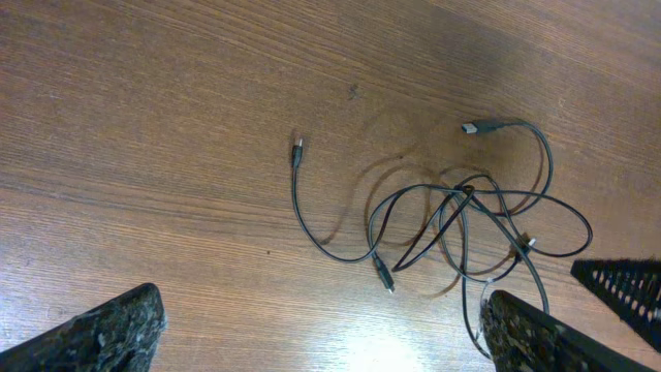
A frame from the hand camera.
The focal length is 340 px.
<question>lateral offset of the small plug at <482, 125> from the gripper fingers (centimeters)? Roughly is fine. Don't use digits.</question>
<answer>right: seventeen centimetres</answer>
